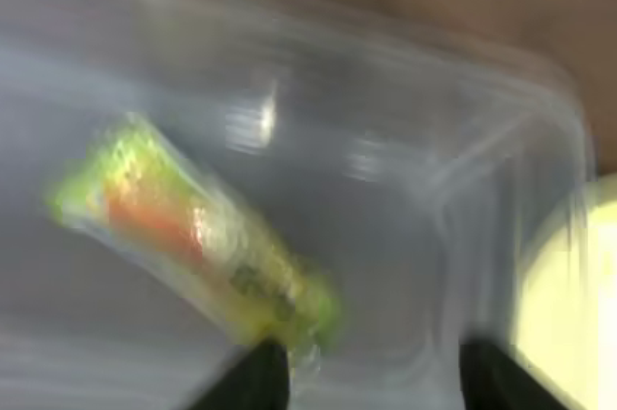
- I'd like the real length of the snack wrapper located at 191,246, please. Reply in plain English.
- A ruler laid along the snack wrapper located at 191,246 would read about 14.3 centimeters.
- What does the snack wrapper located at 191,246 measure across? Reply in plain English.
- The span of the snack wrapper located at 191,246 from edge to edge is 5.0 centimeters.
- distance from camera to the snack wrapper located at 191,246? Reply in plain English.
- The snack wrapper located at 191,246 is at a depth of 21.0 centimeters.
